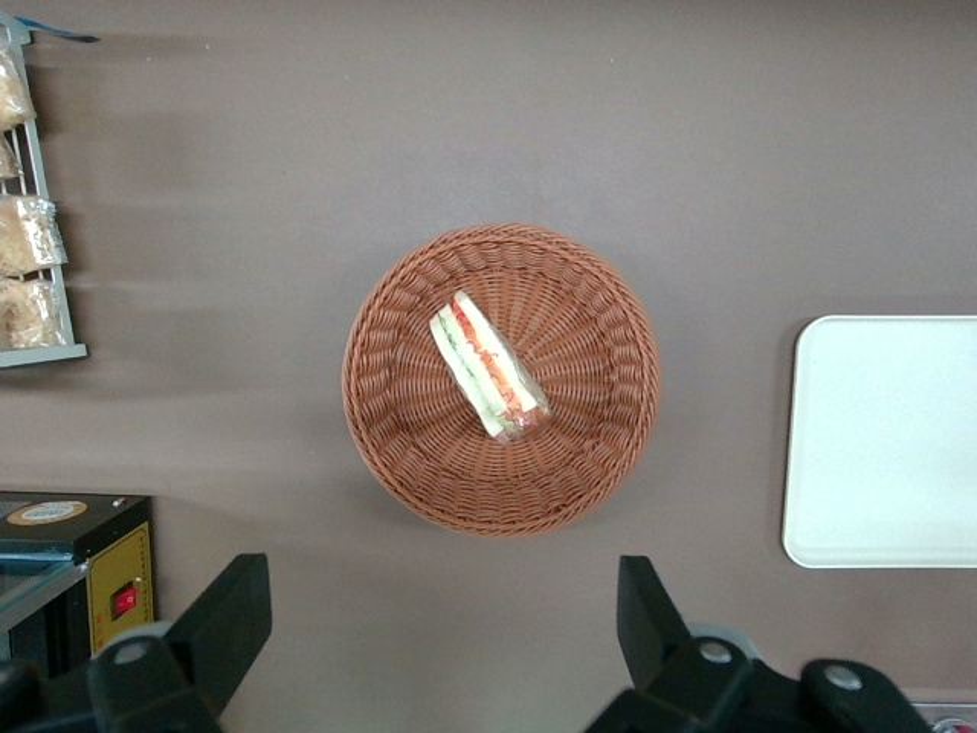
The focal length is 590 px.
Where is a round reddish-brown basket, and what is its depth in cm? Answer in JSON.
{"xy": [382, 420], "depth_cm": 58.0}
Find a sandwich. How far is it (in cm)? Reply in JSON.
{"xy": [489, 367], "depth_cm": 49.8}
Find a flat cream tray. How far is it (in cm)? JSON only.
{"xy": [884, 443], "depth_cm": 60.9}
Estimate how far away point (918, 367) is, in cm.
59.7
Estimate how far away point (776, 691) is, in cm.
10.0
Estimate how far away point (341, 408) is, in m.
0.609
